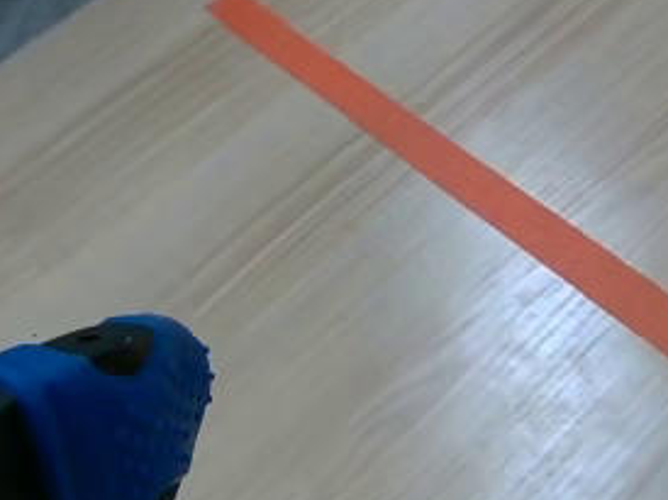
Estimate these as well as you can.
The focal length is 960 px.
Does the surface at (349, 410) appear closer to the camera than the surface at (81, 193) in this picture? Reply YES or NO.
YES
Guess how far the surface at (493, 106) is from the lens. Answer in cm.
41.2 centimetres
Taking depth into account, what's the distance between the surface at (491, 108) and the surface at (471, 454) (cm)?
16.1 centimetres
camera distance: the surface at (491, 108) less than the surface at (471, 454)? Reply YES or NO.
NO
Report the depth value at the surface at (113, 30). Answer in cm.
52.9 centimetres
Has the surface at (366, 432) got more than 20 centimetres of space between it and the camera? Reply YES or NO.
YES
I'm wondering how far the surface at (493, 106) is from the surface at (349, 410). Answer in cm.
15.0 centimetres
